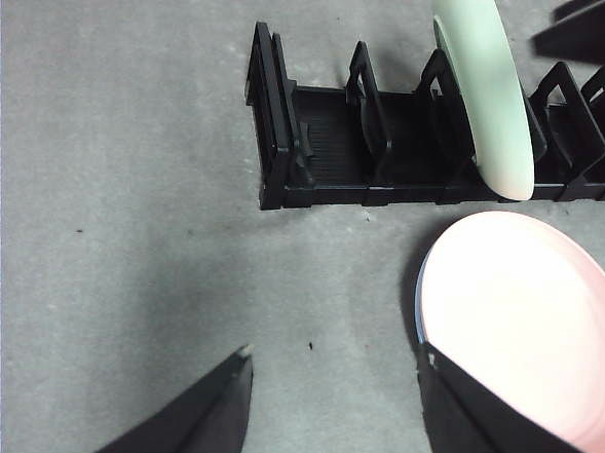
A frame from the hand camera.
Per the end effector's camera, does it need to go up or down to point at the long black plastic dish rack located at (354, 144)? Answer in JSON.

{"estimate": "up"}

Let me know the depth of the pink plate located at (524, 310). Use cm. Answer in JSON.

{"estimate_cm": 39.9}

how far till the fingertips are even with the long black plastic dish rack
Use cm. Answer in JSON.

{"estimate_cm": 32.1}

